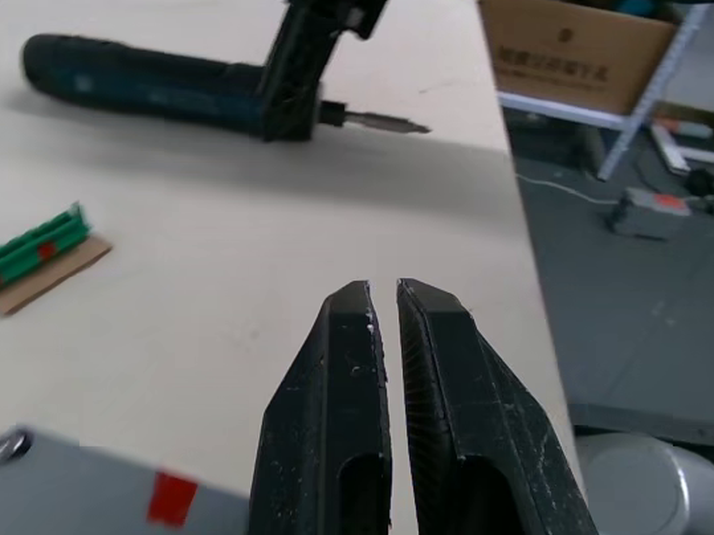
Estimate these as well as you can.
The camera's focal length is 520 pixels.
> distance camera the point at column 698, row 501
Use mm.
288
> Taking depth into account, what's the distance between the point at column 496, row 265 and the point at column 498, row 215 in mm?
41
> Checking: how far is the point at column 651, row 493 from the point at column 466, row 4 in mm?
448
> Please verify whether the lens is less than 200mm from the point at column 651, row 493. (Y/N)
N.
